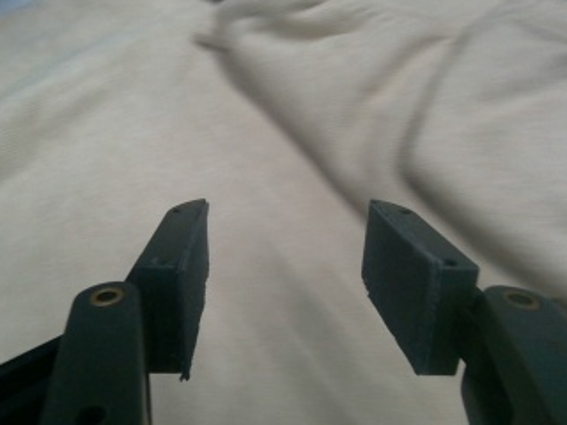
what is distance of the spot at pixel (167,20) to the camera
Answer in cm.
22.6 cm.
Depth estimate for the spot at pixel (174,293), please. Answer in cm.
6.9 cm.
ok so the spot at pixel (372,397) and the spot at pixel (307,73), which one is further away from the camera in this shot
The spot at pixel (307,73).
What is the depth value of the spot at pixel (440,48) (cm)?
21.3 cm.
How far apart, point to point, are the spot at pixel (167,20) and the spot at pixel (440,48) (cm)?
15.7 cm.
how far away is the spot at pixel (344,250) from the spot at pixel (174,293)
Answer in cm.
9.8 cm.
